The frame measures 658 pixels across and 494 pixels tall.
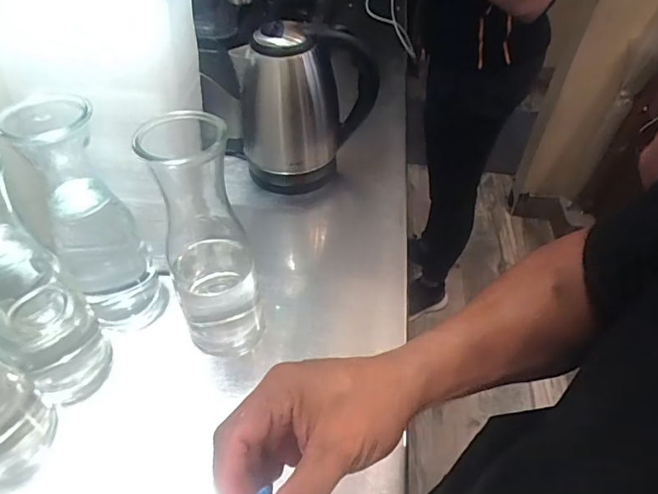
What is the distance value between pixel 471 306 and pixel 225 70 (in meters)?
0.54

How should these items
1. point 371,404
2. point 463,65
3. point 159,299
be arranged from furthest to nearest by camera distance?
1. point 463,65
2. point 159,299
3. point 371,404

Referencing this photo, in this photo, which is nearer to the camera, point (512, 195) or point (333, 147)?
point (333, 147)

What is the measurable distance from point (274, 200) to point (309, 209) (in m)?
0.06

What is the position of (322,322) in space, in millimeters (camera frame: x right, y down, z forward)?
(-9, 98, 609)

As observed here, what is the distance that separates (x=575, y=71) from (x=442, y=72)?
2.241ft

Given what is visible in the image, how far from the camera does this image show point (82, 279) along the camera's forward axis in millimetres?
557

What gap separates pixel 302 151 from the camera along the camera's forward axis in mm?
725

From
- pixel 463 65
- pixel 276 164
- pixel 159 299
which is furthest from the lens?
pixel 463 65

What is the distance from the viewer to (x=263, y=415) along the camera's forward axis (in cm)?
22.8

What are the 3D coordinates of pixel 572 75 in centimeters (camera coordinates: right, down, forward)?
(72.5, -51.2, 140.4)

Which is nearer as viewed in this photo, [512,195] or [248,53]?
[248,53]

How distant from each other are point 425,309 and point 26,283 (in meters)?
1.23

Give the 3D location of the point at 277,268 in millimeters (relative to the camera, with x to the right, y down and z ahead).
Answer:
(-71, 30, 650)

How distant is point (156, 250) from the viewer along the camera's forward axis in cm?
59.8

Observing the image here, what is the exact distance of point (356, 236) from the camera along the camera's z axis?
2.376ft

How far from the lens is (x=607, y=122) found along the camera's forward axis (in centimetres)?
150.6

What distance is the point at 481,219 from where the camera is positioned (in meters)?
1.83

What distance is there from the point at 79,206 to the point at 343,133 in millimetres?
420

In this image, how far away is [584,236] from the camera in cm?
35.2

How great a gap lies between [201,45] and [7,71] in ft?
0.98

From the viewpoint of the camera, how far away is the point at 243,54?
0.65m

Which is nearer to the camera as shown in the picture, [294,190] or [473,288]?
[294,190]
